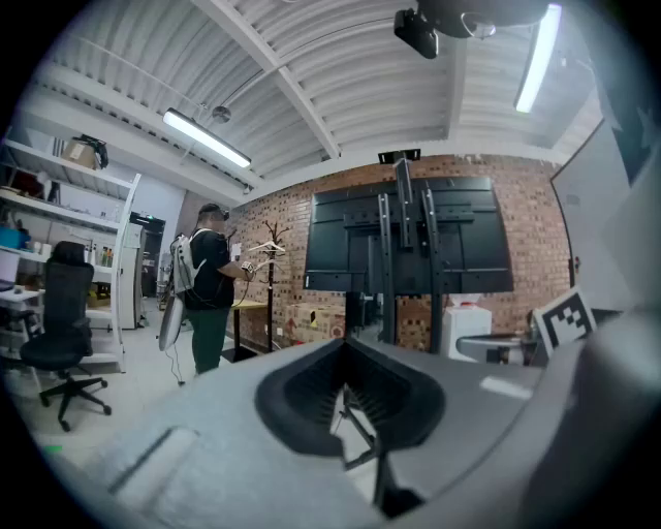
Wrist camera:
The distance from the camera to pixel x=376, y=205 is 77 cm.
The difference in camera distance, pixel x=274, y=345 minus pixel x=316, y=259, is 86 cm.
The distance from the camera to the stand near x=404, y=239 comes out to 67 cm.
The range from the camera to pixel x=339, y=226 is 89 cm.
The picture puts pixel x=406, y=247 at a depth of 66 cm.
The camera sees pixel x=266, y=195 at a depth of 220 cm.
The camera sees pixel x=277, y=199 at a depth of 208 cm.
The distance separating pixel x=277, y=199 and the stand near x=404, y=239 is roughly 200 cm.
